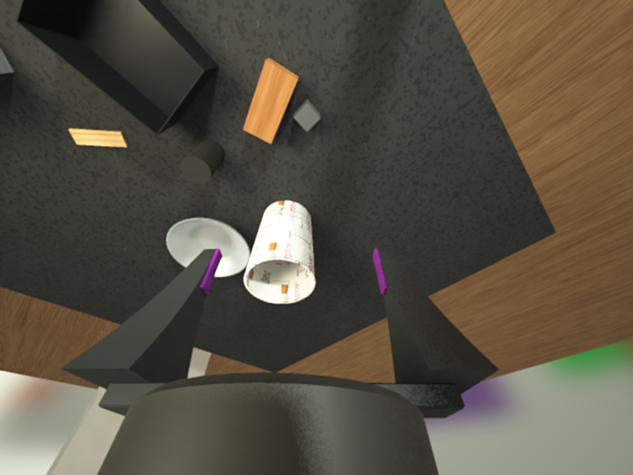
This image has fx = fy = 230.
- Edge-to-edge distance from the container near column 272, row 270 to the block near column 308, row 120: 15 cm
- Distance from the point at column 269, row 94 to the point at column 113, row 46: 22 cm
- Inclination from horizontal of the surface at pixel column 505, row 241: 0°
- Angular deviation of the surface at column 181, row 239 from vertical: 46°
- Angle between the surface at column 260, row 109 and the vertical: 90°
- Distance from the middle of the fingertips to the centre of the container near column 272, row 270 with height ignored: 24 cm
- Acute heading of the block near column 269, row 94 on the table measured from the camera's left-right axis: 61°
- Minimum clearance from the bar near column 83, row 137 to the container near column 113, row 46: 8 cm
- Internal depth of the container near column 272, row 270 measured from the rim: 17 cm
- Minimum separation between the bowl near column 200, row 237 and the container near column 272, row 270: 4 cm
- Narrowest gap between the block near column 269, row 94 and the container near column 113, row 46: 6 cm
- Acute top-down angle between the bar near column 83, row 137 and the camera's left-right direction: 4°
